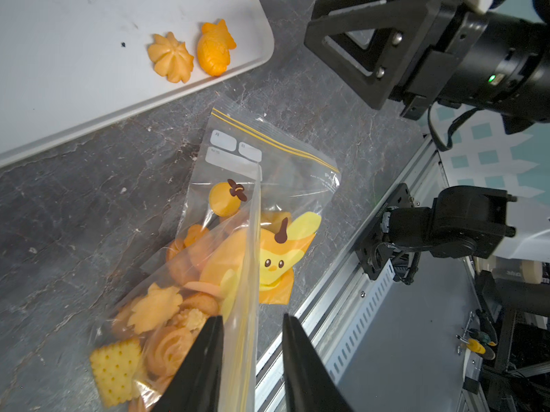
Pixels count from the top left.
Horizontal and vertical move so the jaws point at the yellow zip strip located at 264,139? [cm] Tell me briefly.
Roughly 1.7cm right and 2.5cm up.
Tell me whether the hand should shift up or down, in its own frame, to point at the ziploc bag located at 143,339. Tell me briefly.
Go down.
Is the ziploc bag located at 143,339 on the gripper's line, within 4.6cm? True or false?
False.
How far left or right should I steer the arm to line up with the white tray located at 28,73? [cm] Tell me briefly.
Approximately 16.1cm left.
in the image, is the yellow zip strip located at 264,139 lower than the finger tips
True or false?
False.
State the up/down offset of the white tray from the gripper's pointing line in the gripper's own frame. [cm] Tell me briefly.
I'd say 8.9cm up.
